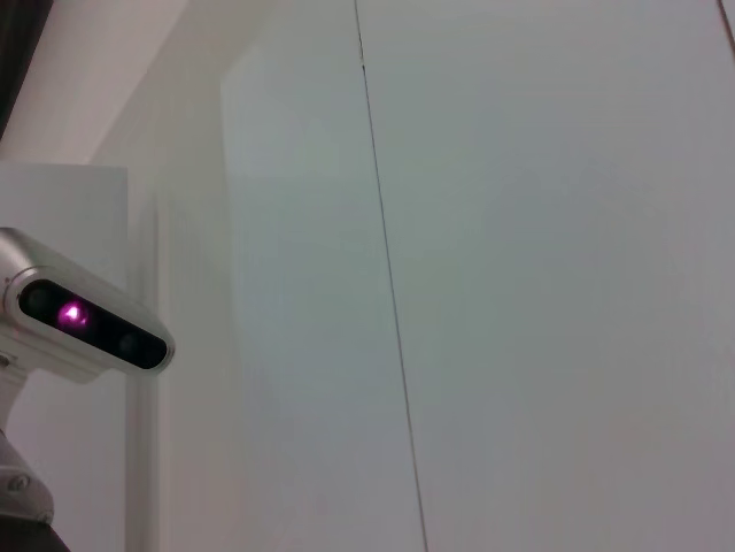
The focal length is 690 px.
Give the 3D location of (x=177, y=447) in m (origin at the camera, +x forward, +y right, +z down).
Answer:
(1.095, -0.309, 0.265)

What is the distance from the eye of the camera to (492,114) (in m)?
0.60

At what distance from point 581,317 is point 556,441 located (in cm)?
9.4

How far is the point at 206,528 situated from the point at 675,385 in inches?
28.81

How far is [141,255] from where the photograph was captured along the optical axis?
1.31 m

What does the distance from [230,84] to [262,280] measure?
0.33m

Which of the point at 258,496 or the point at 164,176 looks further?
the point at 164,176

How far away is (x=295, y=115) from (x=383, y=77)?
0.18 m

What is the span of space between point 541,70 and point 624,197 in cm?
13.7

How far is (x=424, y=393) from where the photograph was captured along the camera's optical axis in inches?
25.04

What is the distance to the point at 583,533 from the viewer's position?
0.50 metres

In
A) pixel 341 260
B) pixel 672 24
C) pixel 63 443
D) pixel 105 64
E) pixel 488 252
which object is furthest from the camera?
pixel 105 64

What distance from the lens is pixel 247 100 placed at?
3.256 ft

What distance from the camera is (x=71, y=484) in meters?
1.18

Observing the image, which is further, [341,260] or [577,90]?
[341,260]

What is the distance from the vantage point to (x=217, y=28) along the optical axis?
110.4 cm

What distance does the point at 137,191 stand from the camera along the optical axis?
1.37m

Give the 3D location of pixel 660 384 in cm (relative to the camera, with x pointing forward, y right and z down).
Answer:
(46.6, 19.0, 7.1)

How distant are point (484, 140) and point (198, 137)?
0.66 m

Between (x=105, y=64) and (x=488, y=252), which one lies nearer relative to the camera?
(x=488, y=252)

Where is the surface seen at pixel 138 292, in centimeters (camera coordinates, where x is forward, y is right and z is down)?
(130.5, -44.2, 2.6)

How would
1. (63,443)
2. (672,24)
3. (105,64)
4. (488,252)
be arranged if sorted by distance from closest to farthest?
(672,24) → (488,252) → (63,443) → (105,64)

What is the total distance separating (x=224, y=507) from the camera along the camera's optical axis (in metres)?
0.94
